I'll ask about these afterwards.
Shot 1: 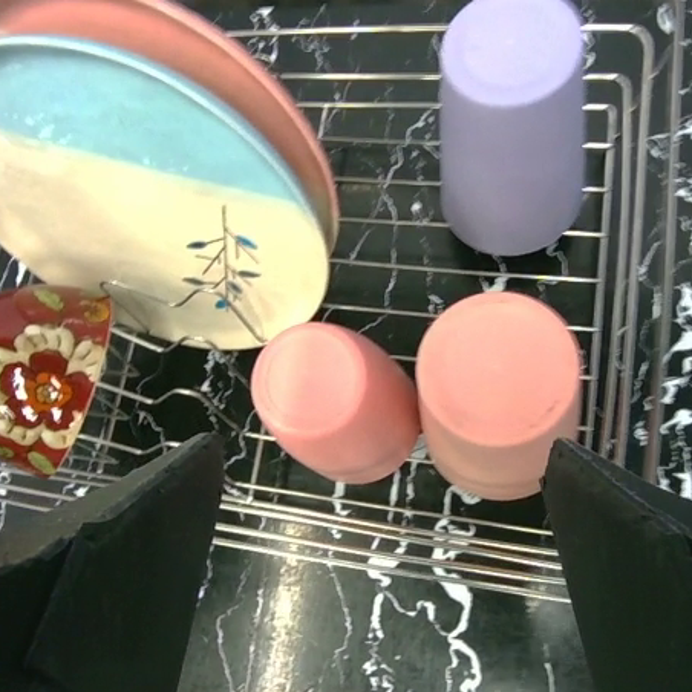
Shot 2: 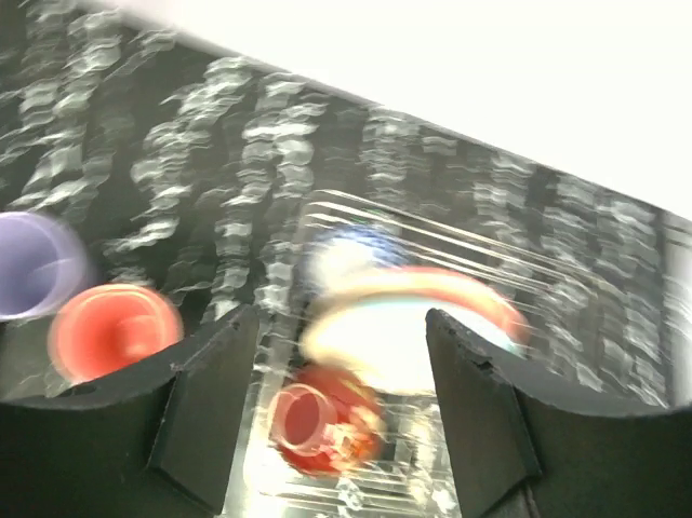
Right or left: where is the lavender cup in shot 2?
left

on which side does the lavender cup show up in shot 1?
right

